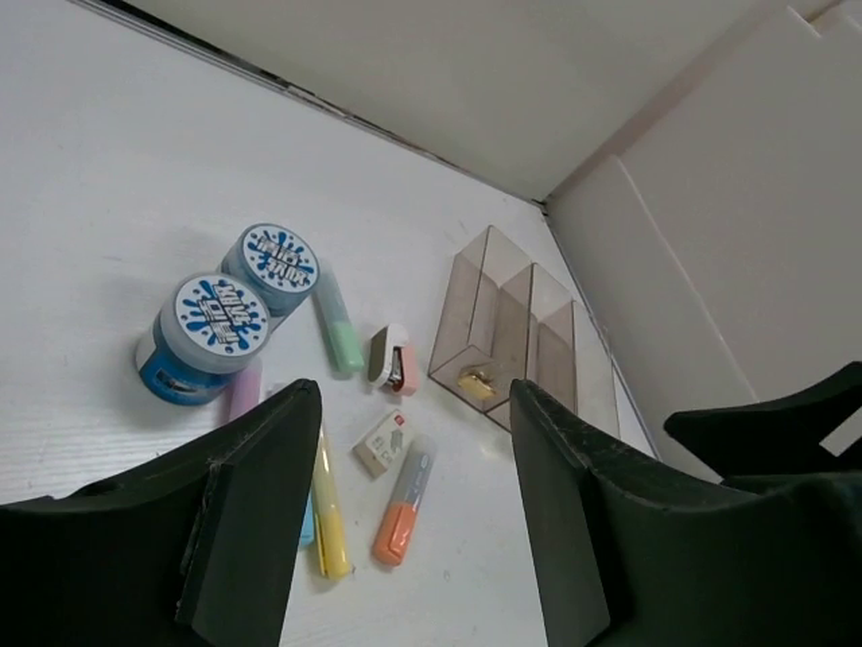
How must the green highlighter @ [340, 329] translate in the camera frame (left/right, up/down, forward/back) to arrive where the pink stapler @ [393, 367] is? 4.5 centimeters right, then 3.4 centimeters down, then 1.6 centimeters forward
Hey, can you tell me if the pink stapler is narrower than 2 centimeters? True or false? false
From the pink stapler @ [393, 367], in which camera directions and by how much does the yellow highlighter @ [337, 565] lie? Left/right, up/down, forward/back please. 2.8 centimeters left, then 12.3 centimeters down, then 12.4 centimeters back
